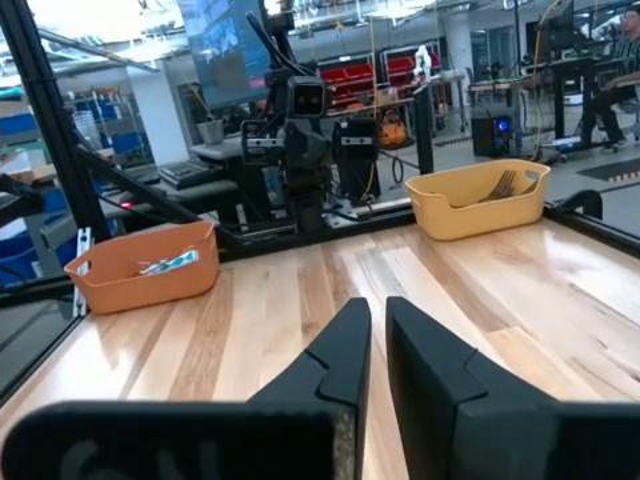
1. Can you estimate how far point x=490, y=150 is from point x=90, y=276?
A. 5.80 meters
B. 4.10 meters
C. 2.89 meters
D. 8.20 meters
B
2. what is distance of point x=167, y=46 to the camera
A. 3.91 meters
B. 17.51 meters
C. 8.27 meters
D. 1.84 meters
A
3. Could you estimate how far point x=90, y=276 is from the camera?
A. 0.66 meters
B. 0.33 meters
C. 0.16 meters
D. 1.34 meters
A
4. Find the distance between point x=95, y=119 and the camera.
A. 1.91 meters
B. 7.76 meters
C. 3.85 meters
C
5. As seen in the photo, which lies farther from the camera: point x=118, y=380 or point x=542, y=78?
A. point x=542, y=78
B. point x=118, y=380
A
